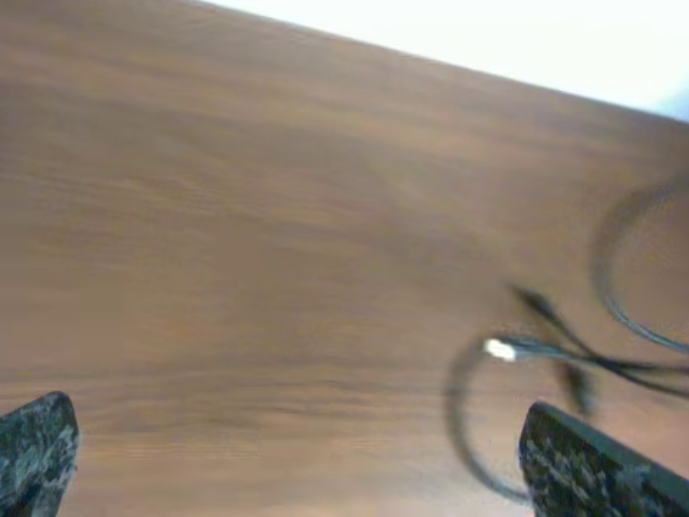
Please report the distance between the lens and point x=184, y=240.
36.5 cm
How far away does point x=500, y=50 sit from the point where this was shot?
59.2 cm
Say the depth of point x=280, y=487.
32.4 cm
